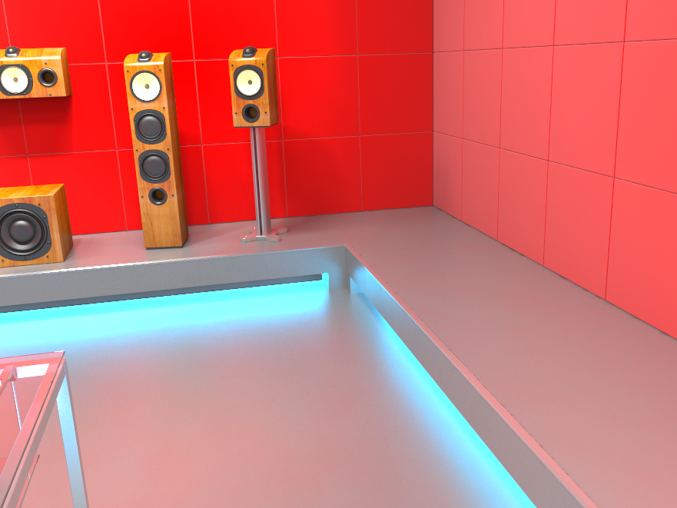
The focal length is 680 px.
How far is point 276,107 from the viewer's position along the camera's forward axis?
12.5 feet

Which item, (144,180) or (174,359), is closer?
(174,359)

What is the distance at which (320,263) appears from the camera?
12.2ft

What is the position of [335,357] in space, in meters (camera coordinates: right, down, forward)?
(-0.01, 0.44, 2.91)

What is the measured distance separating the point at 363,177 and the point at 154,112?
57.3 inches

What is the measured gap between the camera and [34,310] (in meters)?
3.63

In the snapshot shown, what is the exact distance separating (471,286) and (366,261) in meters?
0.62

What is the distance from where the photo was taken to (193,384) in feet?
8.91

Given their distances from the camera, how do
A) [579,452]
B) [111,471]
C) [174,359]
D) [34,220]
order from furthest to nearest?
1. [34,220]
2. [174,359]
3. [111,471]
4. [579,452]

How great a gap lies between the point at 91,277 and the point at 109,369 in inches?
29.4

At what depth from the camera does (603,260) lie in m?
2.73

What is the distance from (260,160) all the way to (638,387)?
2.38 m

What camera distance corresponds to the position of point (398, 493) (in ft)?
6.52

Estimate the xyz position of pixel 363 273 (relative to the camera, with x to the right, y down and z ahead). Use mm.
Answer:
(122, 95, 3365)

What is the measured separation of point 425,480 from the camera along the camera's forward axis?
2.04 meters

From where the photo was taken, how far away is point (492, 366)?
220cm

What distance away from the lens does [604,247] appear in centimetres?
271

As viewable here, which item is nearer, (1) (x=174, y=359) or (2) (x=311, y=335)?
(1) (x=174, y=359)

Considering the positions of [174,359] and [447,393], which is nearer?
[447,393]

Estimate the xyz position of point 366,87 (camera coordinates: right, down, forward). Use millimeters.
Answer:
(180, -1057, 4314)

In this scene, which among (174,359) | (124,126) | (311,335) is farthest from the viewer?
(124,126)

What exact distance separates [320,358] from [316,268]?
892mm

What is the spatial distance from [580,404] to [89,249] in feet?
9.35
